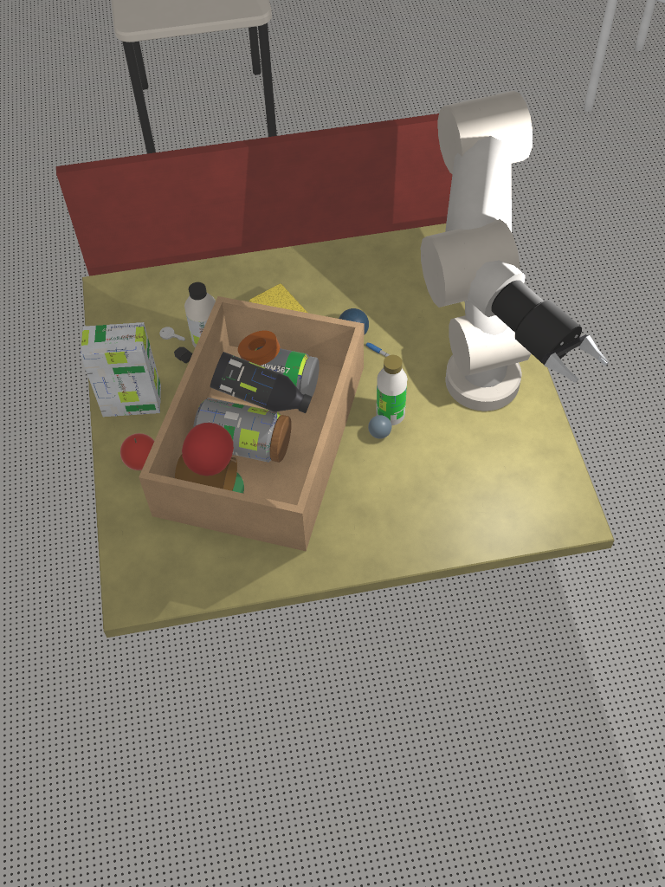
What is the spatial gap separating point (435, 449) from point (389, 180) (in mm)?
657

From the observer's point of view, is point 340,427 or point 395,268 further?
point 395,268

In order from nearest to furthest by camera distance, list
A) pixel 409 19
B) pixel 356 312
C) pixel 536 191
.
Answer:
pixel 356 312 → pixel 536 191 → pixel 409 19

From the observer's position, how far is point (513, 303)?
4.332 feet

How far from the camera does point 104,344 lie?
1.61 metres

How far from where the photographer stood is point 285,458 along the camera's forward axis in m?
1.68

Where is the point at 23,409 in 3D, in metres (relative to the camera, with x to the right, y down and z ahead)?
(-0.805, -0.089, 2.608)

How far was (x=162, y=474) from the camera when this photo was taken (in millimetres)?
1595

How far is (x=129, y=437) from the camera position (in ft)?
5.41

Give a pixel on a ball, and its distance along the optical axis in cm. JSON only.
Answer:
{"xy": [379, 426], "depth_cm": 167.0}

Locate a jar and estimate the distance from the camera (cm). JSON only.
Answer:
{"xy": [248, 428], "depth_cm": 161.6}

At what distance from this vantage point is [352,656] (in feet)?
7.25

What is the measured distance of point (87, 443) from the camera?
2.54 m

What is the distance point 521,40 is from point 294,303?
210.2 centimetres

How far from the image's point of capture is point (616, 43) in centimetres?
341.7

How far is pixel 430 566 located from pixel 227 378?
1.444ft

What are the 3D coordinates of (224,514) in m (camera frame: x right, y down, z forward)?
(-0.168, 0.111, 1.554)

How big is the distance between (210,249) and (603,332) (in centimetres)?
116.5

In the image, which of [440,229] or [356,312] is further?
[440,229]
